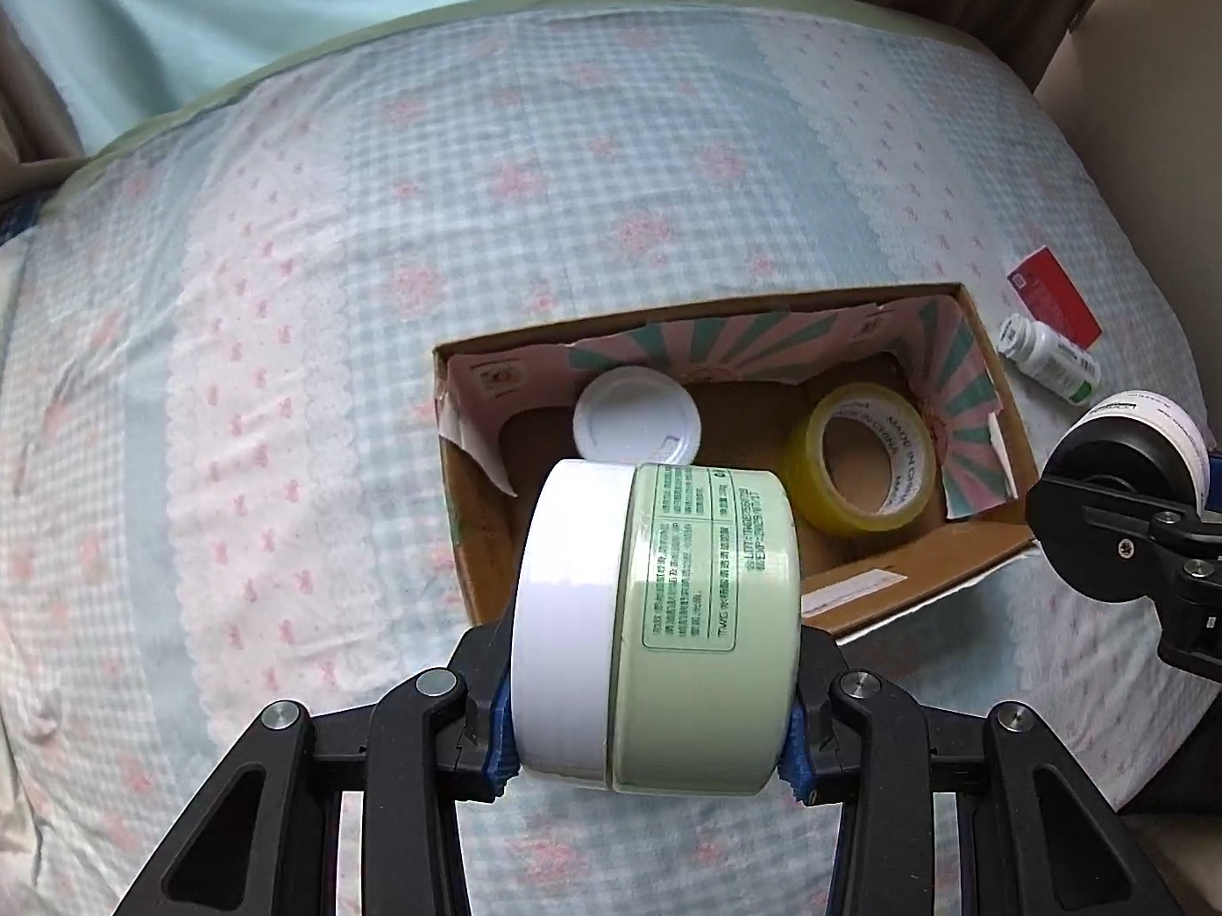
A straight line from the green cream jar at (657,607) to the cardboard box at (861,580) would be 23.5 cm long.
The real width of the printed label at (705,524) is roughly 1.7 cm.
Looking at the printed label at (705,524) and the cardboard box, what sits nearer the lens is the printed label.
